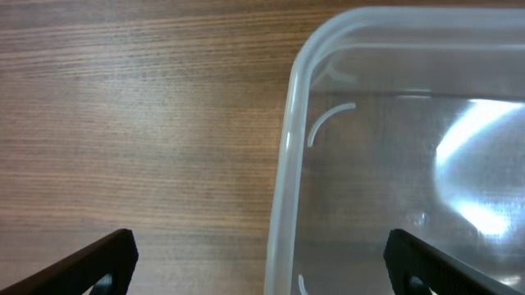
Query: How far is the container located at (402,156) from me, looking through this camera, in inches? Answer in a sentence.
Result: The camera's distance to the container comes out to 6.7 in.
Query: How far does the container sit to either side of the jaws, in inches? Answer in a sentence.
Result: The left/right gap between the gripper fingers and the container measures 3.5 in right.
